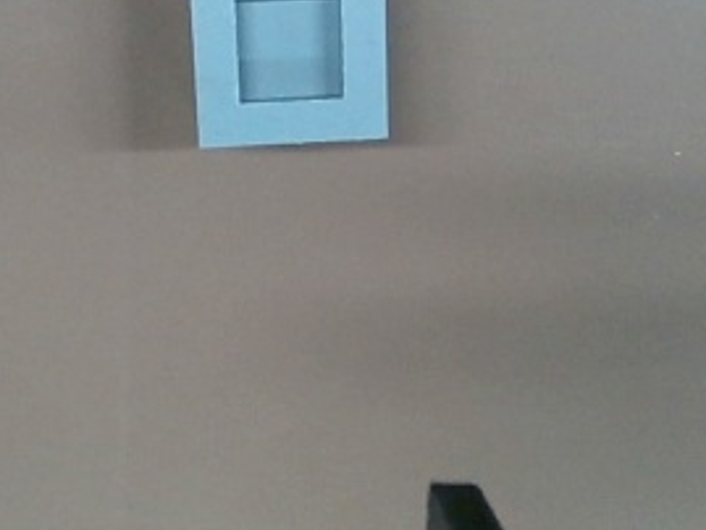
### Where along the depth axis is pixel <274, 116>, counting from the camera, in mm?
Somewhere near 473 mm.

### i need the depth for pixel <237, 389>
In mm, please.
That's 592 mm.

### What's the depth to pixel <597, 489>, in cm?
It's roughly 64 cm from the lens.

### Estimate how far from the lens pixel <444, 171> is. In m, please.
Looks like 0.57 m.

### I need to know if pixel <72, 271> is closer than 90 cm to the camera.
Yes

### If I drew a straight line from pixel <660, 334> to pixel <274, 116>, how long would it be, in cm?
Straight line: 28 cm.

